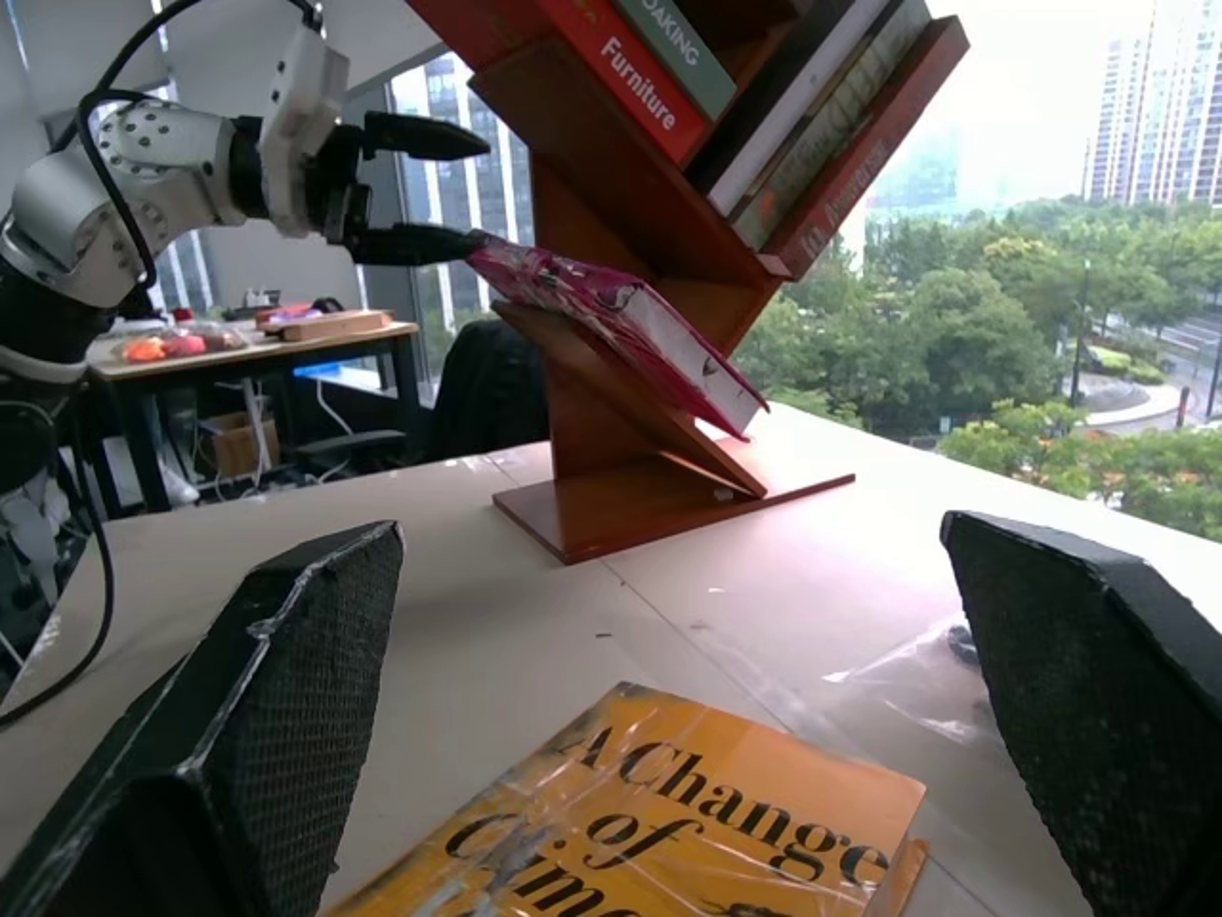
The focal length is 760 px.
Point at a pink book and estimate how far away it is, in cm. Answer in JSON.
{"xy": [617, 321], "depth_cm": 47.6}
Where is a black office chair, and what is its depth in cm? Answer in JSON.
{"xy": [476, 392], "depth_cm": 103.6}
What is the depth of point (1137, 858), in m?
0.065
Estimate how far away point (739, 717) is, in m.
0.353
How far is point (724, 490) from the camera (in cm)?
65.9
